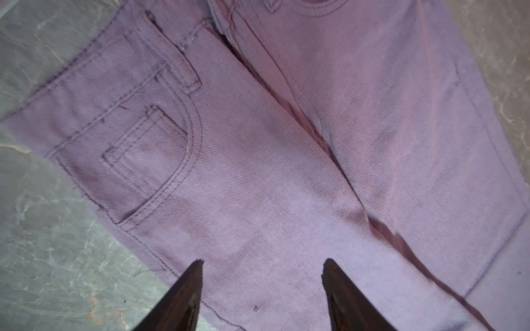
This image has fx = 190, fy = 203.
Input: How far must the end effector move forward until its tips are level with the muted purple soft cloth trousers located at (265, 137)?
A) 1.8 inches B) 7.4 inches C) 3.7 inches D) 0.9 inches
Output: C
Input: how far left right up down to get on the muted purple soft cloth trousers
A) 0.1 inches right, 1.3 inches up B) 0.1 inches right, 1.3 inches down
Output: A
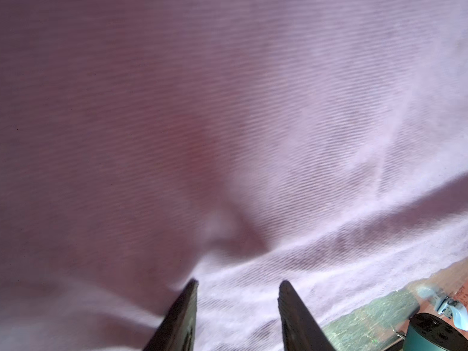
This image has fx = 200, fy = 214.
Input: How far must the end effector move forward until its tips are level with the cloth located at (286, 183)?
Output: 0.5 inches
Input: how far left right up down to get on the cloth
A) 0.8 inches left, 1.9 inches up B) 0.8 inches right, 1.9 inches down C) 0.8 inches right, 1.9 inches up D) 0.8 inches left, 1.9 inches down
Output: C
